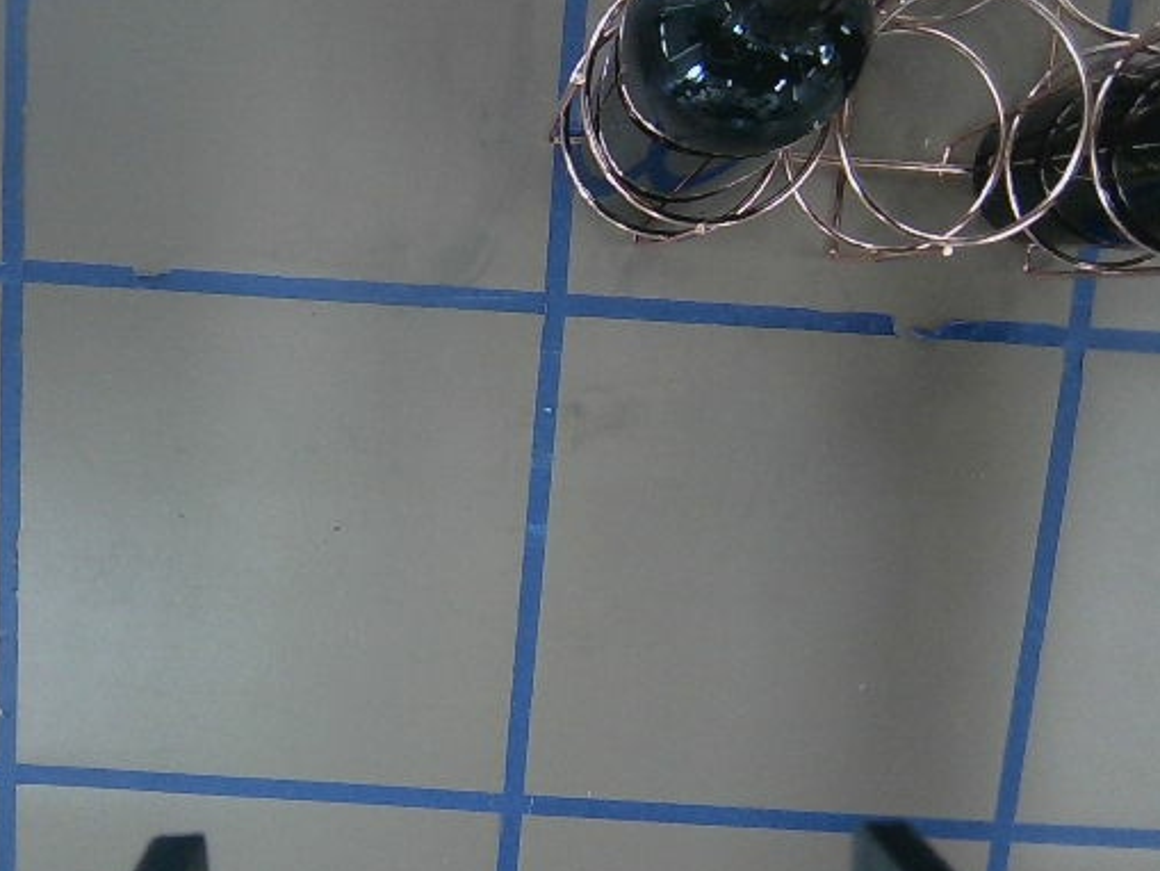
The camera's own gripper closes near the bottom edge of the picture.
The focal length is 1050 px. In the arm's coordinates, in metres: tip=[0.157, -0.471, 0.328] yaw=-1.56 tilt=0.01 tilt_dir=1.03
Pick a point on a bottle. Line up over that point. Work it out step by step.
Bottle: at (750, 12)
Where the gripper would land: (481, 528)
Offset right in the picture: about 0.069 m
Offset up in the picture: about 0.164 m
Picture right, in the arm's axes = (cos(yaw), sin(yaw)) = (cos(-1.56), sin(-1.56)) = (0.011, -1.000)
Picture up, in the arm's axes = (-sin(yaw), cos(yaw)) = (1.000, 0.011)
Move = offset right * picture right + offset up * picture up = 0.069 * (0.011, -1.000) + 0.164 * (1.000, 0.011) = (0.165, -0.067) m
Target = tip + move = (0.157, -0.471) + (0.165, -0.067) = (0.322, -0.538) m
Distance to move = sqrt(0.165^2 + (-0.067)^2) = 0.178 m
Already lined up (within 0.02 m)? 0.178 >= 0.02, so no
